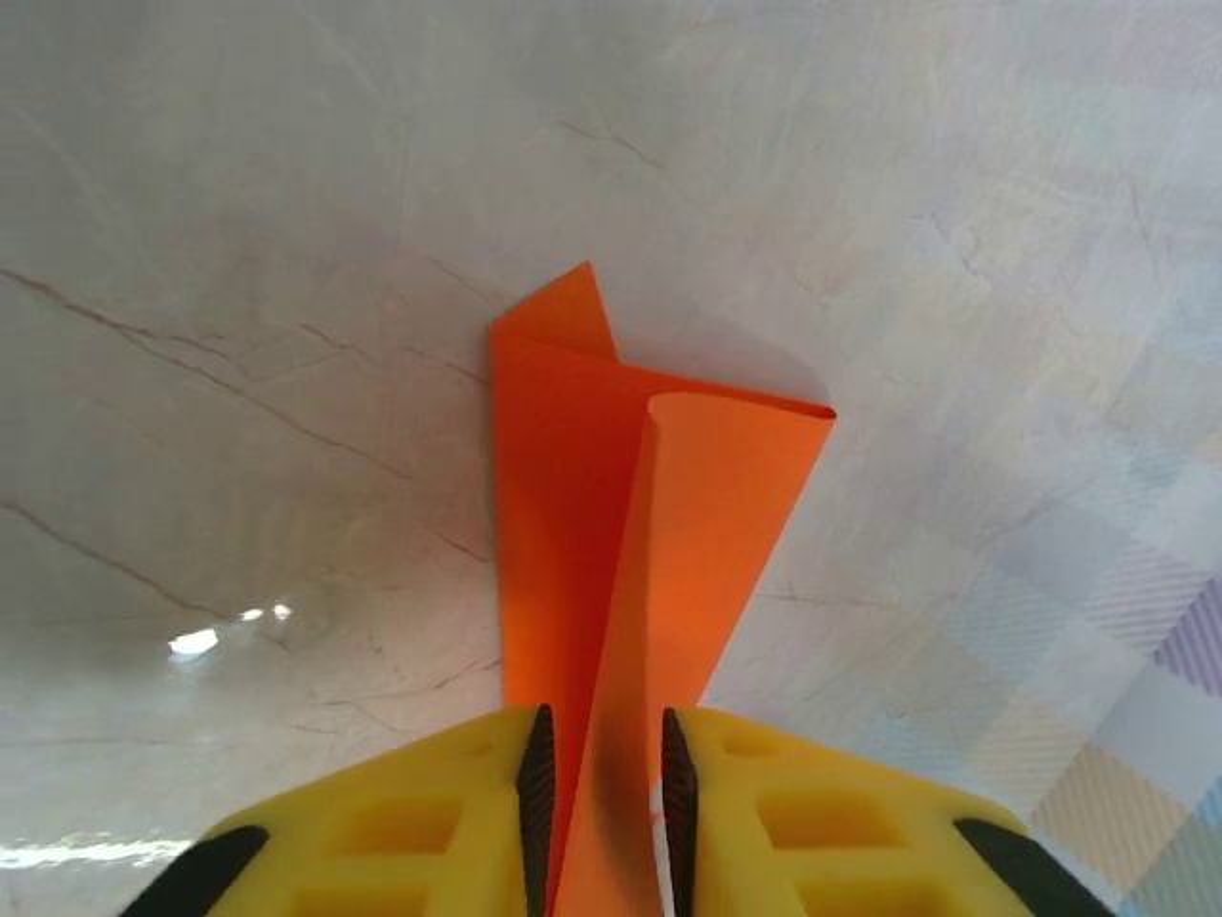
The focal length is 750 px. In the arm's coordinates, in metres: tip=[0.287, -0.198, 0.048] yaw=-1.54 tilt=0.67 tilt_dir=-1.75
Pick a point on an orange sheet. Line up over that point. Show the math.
Orange sheet: pixel (652, 486)
Going straight down, the gripper lands at: (606, 744)
Error right in the image ~ 0.030 m
Error up in the image ~ 0.012 m
Image right, in the arm's axes = (cos(yaw), sin(yaw)) = (cos(-1.54), sin(-1.54)) = (0.031, -1.000)
Image up, in the arm's axes = (-sin(yaw), cos(yaw)) = (1.000, 0.031)
Move = error right * image right + error up * image up = 0.030 * (0.031, -1.000) + 0.012 * (1.000, 0.031) = (0.013, -0.030) m
Goal = tip + move = (0.287, -0.198) + (0.013, -0.030) = (0.300, -0.228) m
Distance to move = sqrt(0.013**2 + (-0.030)**2) = 0.033 m
Lined up before moving (within 0.02 m)? 0.033 >= 0.02, so no
